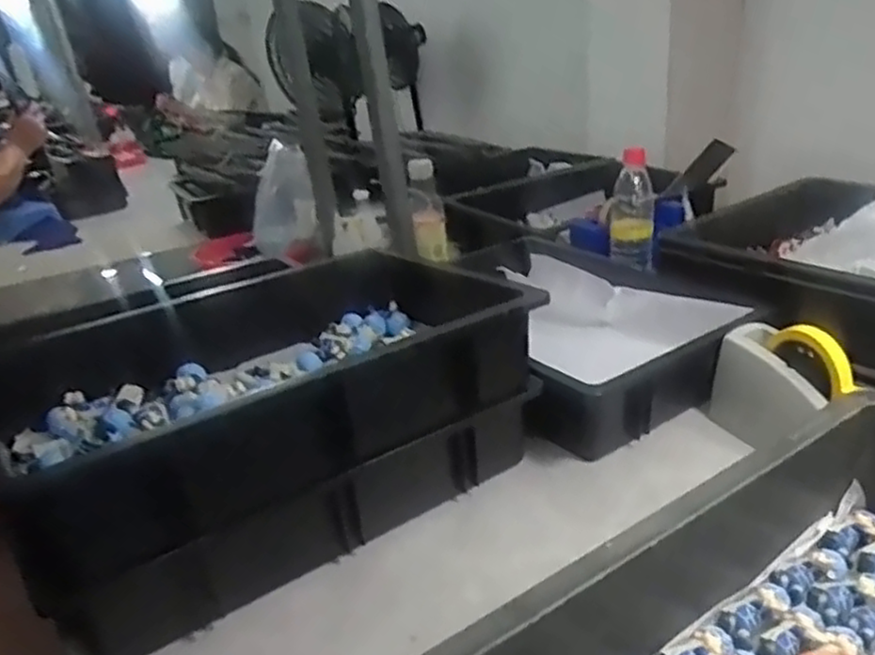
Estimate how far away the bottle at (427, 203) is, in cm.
127.4
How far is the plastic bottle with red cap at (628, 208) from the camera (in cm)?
110.0
